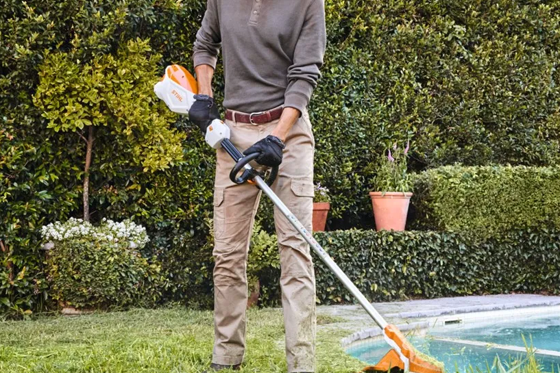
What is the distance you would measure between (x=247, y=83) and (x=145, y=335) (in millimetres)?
1857

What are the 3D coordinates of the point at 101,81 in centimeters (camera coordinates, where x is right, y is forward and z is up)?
(-138, 591, 82)

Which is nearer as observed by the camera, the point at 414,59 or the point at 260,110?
the point at 260,110

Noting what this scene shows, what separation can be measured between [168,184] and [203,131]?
54 centimetres

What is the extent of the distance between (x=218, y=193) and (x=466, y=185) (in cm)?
443

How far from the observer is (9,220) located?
19.2 feet

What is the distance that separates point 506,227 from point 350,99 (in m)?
2.09

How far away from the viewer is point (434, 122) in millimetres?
8580

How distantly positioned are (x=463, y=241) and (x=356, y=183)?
4.10 ft

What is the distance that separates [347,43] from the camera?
786 centimetres

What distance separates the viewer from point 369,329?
548 centimetres

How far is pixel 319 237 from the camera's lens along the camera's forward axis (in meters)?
6.55

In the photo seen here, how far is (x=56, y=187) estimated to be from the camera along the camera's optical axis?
610 centimetres

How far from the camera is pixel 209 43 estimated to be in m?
4.04

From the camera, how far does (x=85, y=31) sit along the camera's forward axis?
590 cm

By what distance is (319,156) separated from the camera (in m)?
7.62

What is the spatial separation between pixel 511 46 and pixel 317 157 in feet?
9.86

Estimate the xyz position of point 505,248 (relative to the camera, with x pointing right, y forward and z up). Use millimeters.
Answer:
(2354, 7829, -644)

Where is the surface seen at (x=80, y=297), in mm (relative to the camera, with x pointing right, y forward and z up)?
(-1537, 5884, -858)

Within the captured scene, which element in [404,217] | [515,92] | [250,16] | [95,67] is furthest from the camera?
[515,92]

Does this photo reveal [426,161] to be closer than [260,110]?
No

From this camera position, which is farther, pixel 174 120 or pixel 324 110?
pixel 324 110

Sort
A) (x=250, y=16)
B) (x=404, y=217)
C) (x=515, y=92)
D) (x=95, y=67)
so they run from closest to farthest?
1. (x=250, y=16)
2. (x=95, y=67)
3. (x=404, y=217)
4. (x=515, y=92)
